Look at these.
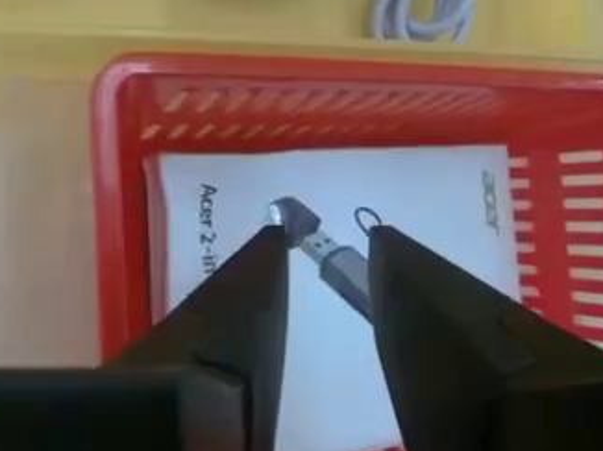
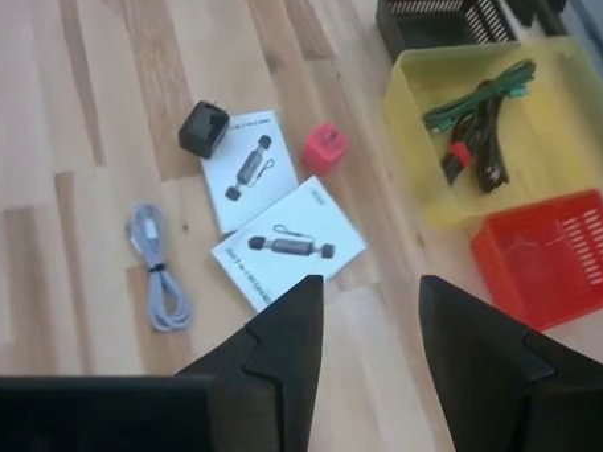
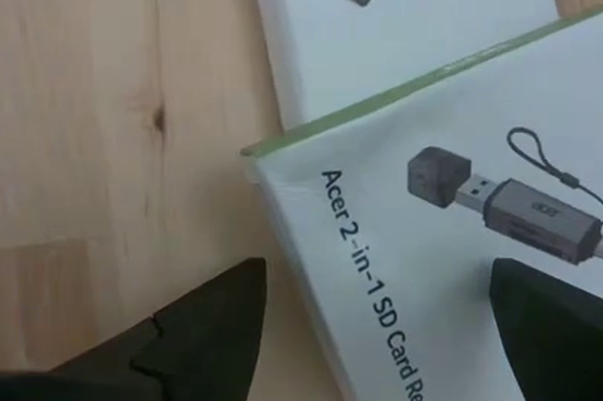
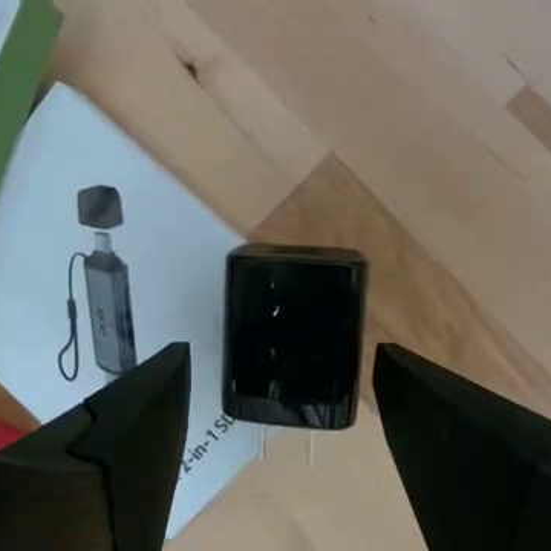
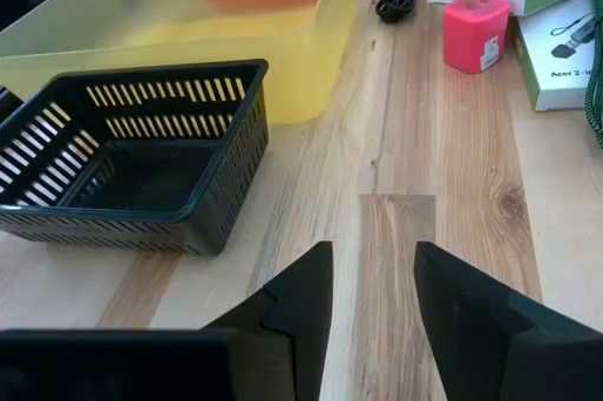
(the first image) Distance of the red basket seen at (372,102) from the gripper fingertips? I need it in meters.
0.043
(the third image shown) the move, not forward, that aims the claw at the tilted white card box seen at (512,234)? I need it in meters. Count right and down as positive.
(0.029, -0.009)
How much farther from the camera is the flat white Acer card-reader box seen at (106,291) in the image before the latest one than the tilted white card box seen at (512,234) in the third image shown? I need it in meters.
0.036
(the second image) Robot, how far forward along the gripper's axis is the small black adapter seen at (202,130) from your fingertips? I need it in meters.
0.285
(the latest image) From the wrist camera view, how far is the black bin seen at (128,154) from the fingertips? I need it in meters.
0.225
